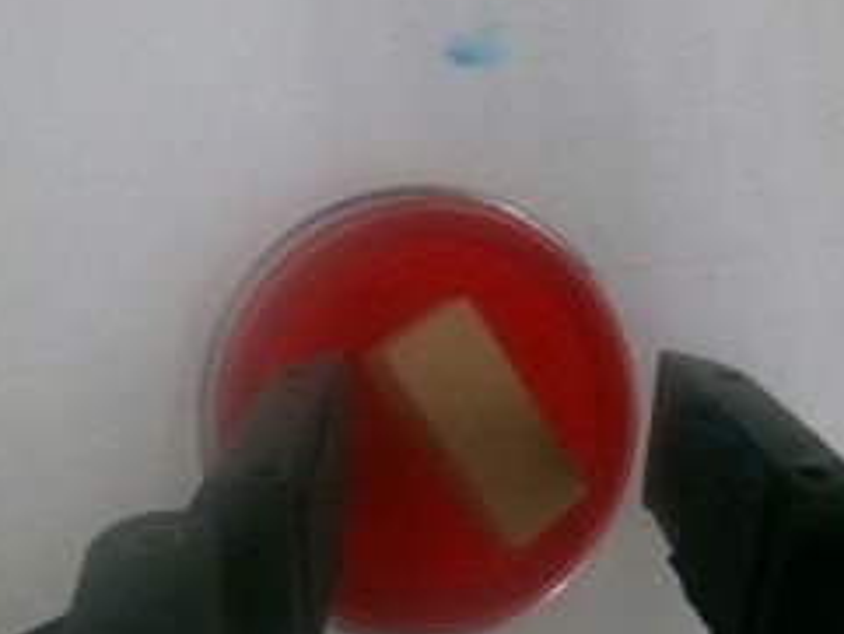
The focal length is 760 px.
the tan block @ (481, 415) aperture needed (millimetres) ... 16
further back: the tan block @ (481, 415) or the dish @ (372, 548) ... dish
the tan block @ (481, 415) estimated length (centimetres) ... 3.6
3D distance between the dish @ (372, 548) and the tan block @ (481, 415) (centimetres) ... 3.7
